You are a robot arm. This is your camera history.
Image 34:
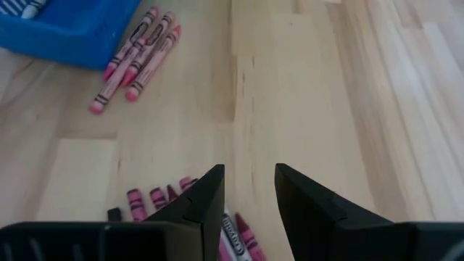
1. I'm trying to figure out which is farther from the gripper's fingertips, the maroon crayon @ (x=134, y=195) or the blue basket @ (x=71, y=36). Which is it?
The blue basket.
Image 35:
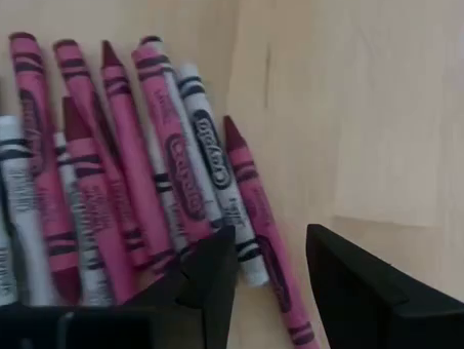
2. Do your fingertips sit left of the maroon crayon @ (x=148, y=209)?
Nope.
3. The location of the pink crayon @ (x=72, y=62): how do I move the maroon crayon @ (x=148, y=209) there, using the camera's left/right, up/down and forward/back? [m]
Left 0.027 metres; up 0.049 metres; forward 0.001 metres.
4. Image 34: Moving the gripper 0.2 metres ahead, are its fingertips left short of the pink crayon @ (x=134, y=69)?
Nope.
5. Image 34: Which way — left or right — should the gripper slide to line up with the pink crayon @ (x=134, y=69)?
Left.
